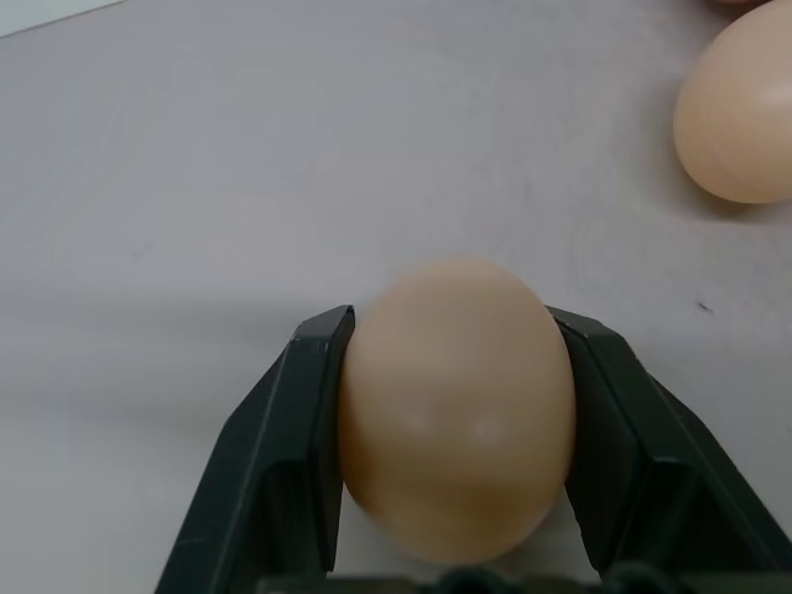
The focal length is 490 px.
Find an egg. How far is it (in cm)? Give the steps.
Position in the image: (458, 390)
Opposite edges: (339, 411), (573, 411)
Apparent size = 573 - 339 = 234 px
True size ≈ 3.5 cm
Distance from the camera = focal length × true size / apparent size = 490 × 3.5 / 234 = 7.3 cm
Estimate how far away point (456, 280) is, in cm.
8.0
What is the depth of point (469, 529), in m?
0.07
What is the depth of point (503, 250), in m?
0.11
